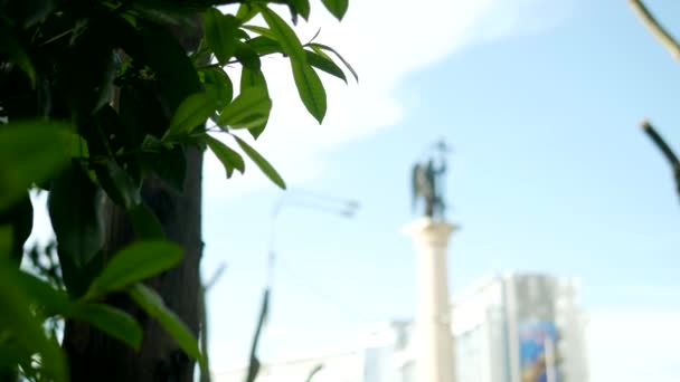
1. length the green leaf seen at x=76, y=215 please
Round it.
0.1 m
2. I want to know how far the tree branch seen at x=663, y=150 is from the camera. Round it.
2.2 m
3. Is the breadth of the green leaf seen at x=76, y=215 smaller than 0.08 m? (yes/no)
Yes
